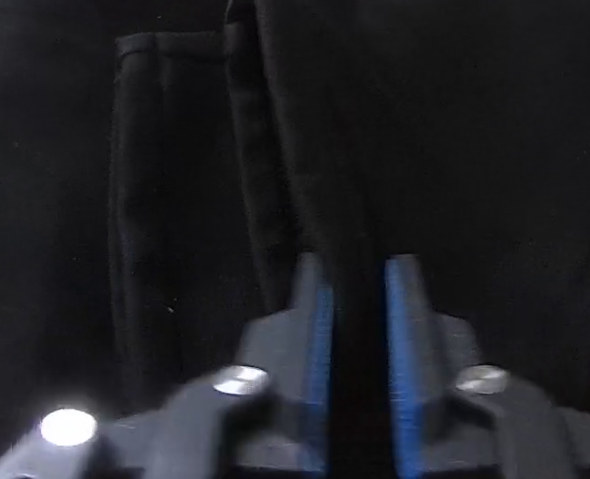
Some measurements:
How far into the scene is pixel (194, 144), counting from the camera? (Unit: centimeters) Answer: Looks like 14.0 cm.
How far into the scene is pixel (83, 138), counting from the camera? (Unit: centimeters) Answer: Looks like 14.5 cm.
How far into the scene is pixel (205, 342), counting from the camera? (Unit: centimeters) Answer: Looks like 12.7 cm.
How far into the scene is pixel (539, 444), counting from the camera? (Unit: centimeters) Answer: Looks like 6.8 cm.
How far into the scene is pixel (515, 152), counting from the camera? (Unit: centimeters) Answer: Looks like 14.1 cm.
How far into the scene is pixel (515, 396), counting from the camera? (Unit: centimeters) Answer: Looks like 7.7 cm.
